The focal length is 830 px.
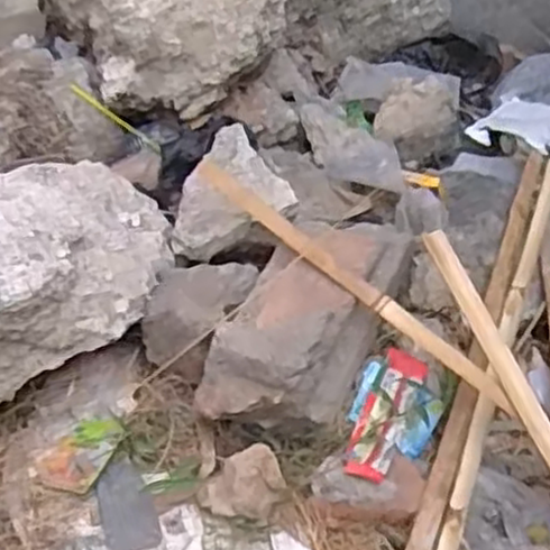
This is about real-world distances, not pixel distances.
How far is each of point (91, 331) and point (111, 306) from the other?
40 millimetres

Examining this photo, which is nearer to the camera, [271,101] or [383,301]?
[383,301]

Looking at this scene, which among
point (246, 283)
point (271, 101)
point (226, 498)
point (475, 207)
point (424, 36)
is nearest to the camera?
point (226, 498)

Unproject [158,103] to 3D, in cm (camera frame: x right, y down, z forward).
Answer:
(-17.0, -25.1, 122.0)

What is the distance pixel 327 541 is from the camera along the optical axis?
92.3 centimetres

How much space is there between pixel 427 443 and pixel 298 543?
0.664ft

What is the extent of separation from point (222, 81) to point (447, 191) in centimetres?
37.6

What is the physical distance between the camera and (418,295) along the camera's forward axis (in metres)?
1.123

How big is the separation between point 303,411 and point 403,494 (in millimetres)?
147

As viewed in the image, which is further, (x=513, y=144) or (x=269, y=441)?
(x=513, y=144)

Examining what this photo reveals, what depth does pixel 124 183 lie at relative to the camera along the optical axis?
1123 mm

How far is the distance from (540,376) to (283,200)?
0.403 m

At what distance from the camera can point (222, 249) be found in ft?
3.616

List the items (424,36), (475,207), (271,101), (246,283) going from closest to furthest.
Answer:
(246,283) → (475,207) → (271,101) → (424,36)

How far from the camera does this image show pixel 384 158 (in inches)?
48.35

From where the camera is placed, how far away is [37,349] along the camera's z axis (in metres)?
0.916

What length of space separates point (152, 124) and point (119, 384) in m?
0.414

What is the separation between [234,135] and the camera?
1.156m

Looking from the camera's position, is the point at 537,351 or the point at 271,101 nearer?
the point at 537,351

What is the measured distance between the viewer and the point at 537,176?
1270 millimetres

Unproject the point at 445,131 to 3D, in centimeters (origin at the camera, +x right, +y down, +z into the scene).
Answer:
(27.1, -22.8, 133.5)

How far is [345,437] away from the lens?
3.279ft

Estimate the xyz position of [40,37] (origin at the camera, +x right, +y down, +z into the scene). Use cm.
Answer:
(-39.1, -39.7, 139.0)
